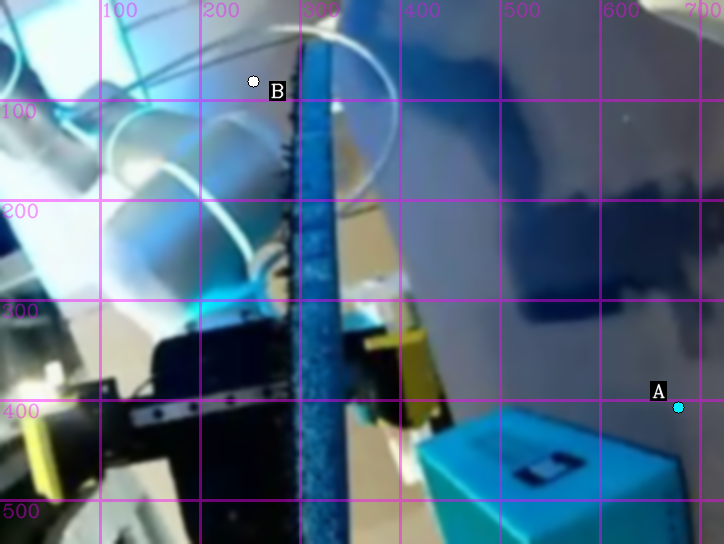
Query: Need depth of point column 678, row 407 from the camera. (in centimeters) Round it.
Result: 35cm.
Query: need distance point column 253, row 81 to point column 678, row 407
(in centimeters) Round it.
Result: 202cm.
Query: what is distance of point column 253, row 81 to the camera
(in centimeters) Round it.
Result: 206cm.
